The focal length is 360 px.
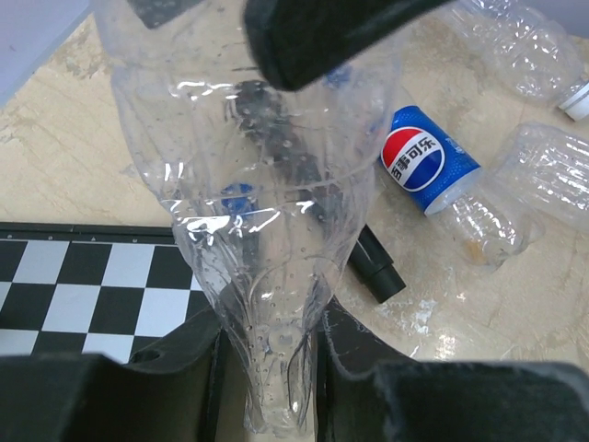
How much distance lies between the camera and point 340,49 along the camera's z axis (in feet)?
0.180

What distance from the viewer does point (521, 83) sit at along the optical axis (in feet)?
1.195

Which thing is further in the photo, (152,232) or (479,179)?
(152,232)

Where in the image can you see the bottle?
(258, 166)

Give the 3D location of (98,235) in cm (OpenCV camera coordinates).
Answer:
(-16.7, 0.9, 29.4)

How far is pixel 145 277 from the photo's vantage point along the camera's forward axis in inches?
10.94

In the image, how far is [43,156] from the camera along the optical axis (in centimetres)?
35.6

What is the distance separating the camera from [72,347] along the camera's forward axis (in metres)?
0.257

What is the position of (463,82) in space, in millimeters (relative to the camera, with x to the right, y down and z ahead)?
(174, -151, 381)

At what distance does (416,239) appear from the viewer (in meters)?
0.307

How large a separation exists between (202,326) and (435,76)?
1.269ft

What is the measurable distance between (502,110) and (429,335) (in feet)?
0.806

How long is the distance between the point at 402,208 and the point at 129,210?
24.8cm

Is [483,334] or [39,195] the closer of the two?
[483,334]

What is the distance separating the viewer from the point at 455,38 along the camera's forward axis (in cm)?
40.9

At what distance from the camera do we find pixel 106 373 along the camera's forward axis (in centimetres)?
3.9

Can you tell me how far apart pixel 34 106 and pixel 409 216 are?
409 mm

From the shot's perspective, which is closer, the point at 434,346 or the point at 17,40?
the point at 434,346
